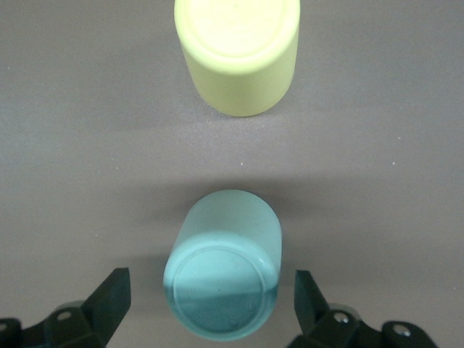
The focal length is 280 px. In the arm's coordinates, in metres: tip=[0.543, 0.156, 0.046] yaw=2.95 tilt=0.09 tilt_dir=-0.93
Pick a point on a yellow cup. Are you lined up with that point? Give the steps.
Yellow cup: pixel (239, 43)
Going straight down, the gripper lands at: (215, 277)
Offset right in the picture ≈ 0.017 m
Offset up in the picture ≈ 0.119 m
Picture right, in the arm's axes = (cos(yaw), sin(yaw)) = (cos(2.95), sin(2.95)) = (-0.982, 0.190)
Picture up, in the arm's axes = (-sin(yaw), cos(yaw)) = (-0.190, -0.982)
Move = offset right × picture right + offset up × picture up = 0.017 × (-0.982, 0.190) + 0.119 × (-0.190, -0.982) = (-0.039, -0.114) m
Target = tip + move = (0.543, 0.156) + (-0.039, -0.114) = (0.504, 0.042) m
Length of the move = √((-0.039)² + (-0.114)²) = 0.120 m
Lined up (within 0.02 m)? 0.120 ≥ 0.02, so no
